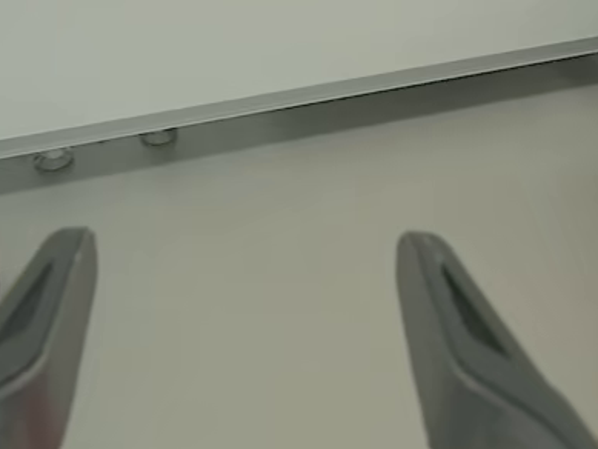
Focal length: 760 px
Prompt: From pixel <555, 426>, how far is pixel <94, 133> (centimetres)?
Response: 61.3 centimeters.

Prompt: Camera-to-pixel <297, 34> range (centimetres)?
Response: 64.5 centimeters.

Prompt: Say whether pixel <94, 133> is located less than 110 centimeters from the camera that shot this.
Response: Yes.

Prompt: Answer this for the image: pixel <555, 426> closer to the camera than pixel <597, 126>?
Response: Yes.

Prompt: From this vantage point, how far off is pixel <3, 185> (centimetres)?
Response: 69.6 centimeters.

